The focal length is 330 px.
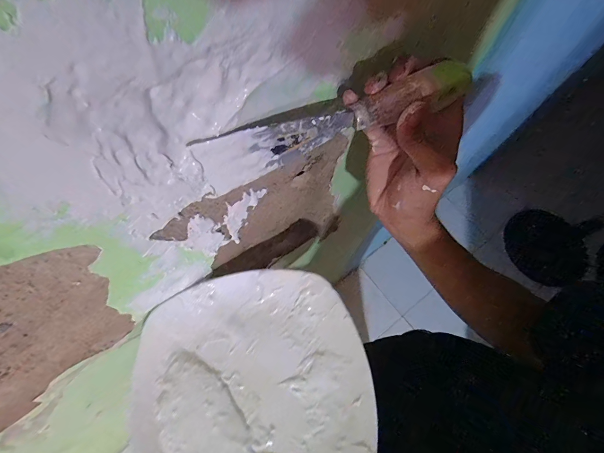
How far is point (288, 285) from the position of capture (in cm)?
36.9

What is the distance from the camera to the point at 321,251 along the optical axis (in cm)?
140.0

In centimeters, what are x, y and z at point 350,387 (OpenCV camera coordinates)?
(4.9, 16.1, 32.7)

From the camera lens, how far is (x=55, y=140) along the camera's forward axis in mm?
141

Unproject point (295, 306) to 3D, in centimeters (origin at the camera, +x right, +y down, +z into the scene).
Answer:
(-0.7, 8.9, 36.3)

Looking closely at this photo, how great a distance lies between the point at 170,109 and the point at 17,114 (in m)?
0.070

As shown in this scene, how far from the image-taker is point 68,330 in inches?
10.88

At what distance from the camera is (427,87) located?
225 millimetres

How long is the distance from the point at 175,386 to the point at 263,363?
91 millimetres

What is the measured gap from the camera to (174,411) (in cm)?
32.5

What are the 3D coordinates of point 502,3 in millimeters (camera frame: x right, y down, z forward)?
(222, -248, 362)

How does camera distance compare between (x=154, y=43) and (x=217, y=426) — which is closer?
(x=154, y=43)

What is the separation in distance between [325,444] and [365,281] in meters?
1.149

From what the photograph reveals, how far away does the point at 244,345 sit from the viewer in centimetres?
35.4

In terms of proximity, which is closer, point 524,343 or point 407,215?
point 407,215

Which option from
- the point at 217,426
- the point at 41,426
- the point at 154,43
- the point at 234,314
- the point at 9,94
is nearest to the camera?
the point at 9,94

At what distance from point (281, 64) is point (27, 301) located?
0.234m

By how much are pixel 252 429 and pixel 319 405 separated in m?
0.071

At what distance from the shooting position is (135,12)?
122 millimetres

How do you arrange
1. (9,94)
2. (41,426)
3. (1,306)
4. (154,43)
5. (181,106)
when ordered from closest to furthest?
(9,94), (154,43), (181,106), (1,306), (41,426)

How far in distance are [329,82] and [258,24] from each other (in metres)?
0.088

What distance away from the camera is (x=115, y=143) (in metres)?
0.163

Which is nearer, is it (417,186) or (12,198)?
(12,198)
